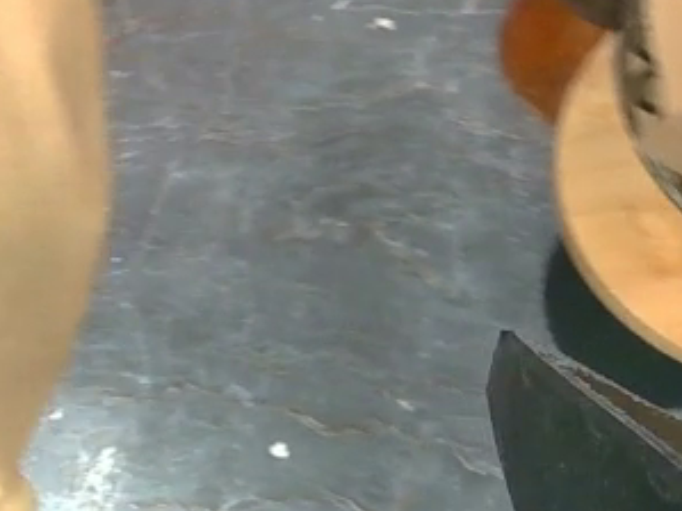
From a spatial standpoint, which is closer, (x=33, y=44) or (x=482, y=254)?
(x=33, y=44)

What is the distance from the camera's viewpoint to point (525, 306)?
0.422 m

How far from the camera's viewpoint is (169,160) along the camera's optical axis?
0.451m

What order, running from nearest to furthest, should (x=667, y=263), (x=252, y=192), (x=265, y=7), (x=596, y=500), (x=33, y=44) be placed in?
(x=596, y=500) < (x=33, y=44) < (x=667, y=263) < (x=252, y=192) < (x=265, y=7)

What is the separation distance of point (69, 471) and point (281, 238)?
0.447 feet

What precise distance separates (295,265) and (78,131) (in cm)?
29.1

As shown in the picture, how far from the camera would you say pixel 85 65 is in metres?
0.141

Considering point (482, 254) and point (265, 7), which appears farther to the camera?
point (265, 7)

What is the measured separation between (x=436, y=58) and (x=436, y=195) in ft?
0.221

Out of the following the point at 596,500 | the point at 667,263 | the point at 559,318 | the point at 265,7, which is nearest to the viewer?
the point at 596,500

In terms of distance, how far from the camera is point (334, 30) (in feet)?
1.533

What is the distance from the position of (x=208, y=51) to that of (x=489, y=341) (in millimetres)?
189

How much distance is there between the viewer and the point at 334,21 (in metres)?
0.469

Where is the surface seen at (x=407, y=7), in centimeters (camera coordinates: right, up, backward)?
(3.0, 11.7, -46.9)

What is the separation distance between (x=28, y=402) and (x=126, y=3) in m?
0.350

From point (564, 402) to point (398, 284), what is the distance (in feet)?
1.001

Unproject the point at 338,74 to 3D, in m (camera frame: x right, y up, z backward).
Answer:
(-0.002, 0.085, -0.460)

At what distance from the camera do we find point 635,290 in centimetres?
27.5

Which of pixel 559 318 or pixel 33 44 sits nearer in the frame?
pixel 33 44

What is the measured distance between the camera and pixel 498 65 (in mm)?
457

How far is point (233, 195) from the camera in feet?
1.456

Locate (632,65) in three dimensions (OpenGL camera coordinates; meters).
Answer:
(0.064, 0.043, -0.228)

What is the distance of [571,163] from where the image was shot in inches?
11.30
